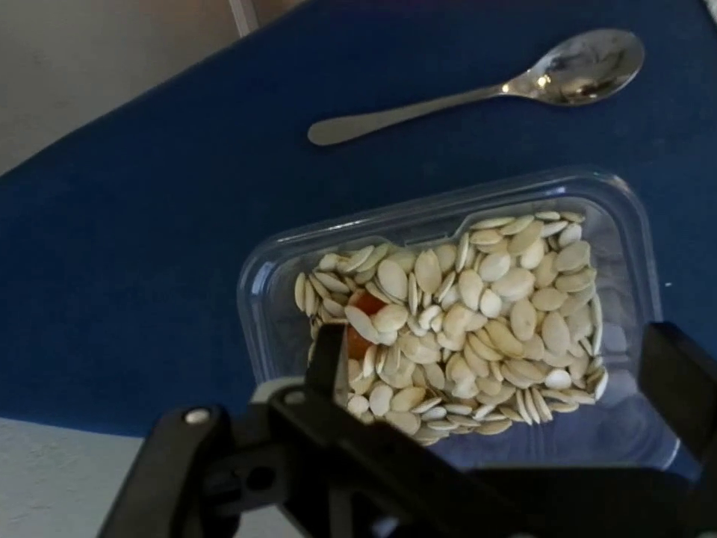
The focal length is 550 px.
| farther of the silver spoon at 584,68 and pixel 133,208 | Pixel 133,208 |
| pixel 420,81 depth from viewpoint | 11.6 inches |
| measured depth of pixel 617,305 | 10.2 inches |
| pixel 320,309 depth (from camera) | 11.2 inches |
